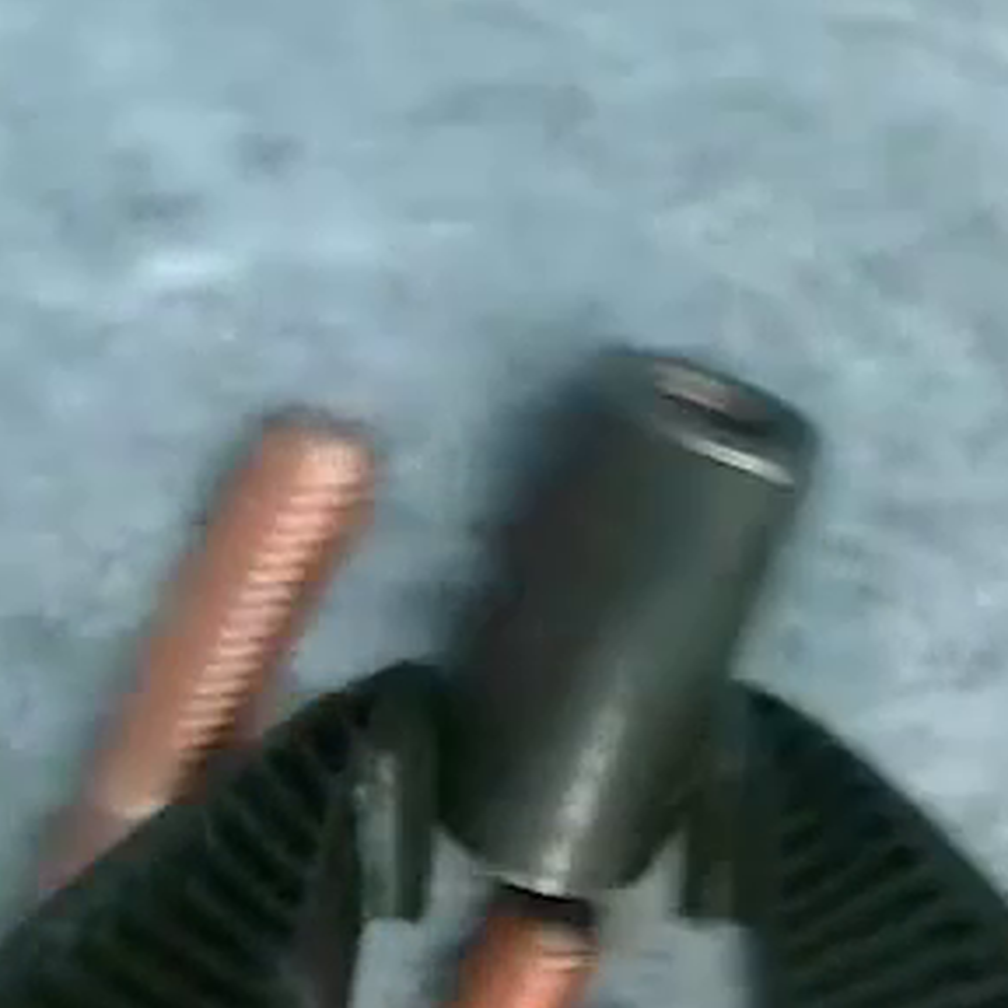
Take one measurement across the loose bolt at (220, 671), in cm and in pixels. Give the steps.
Physical size ≈ 1.1 cm
Endpoints: (140, 632), (275, 698)
Apparent size = √((275 − 140)² + (698 − 632)²) = 150 px
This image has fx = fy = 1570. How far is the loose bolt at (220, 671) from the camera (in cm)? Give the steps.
Distance = focal length × physical size / apparent size = 1570 × 1.1 / 150 = 11.5 cm
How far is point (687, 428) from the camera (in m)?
0.098
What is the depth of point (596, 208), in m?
0.107
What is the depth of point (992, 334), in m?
0.110
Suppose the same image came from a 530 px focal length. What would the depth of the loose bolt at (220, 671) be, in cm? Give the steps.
Distance = focal length × physical size / apparent size = 530 × 1.1 / 150 = 3.9 cm
